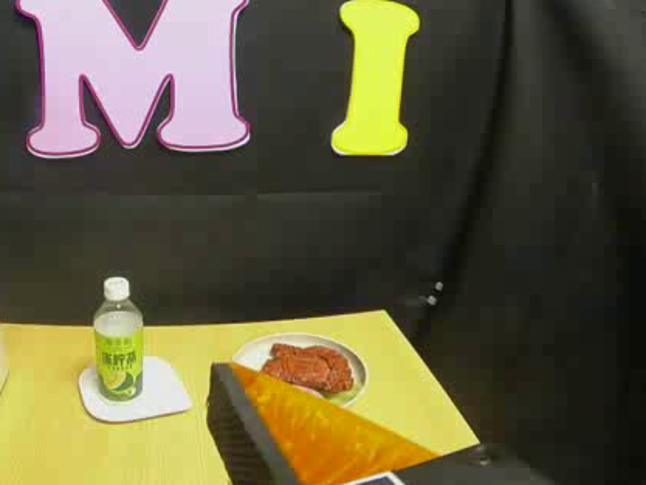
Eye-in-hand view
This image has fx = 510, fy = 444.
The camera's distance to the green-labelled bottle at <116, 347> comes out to 56.0 cm.
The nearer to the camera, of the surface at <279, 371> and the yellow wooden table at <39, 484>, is the yellow wooden table at <39, 484>.
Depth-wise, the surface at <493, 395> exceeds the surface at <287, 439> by 89.0 cm.
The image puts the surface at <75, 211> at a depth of 74.4 cm.
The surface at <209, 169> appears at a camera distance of 79.5 cm.
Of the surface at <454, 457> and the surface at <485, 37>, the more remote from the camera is the surface at <485, 37>.
